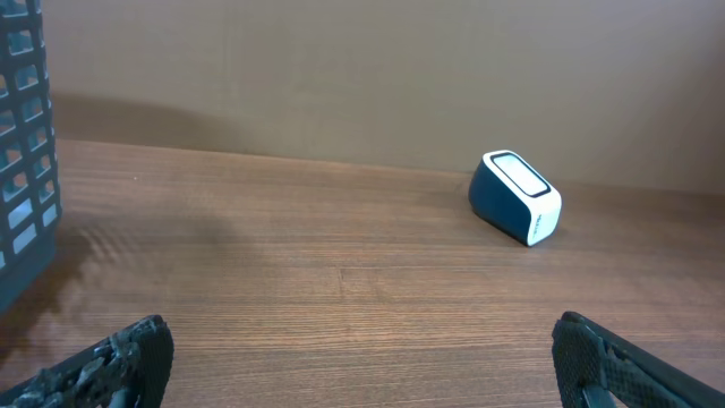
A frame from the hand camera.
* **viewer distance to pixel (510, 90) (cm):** 61.3
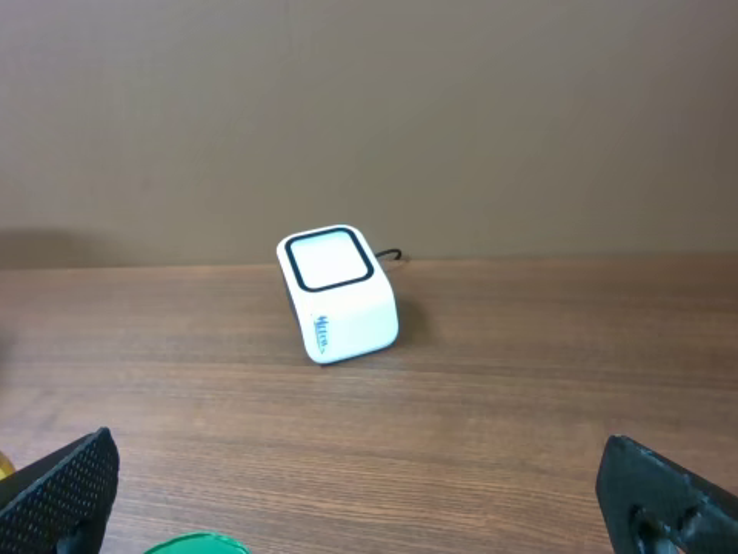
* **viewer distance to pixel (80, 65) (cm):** 60.4
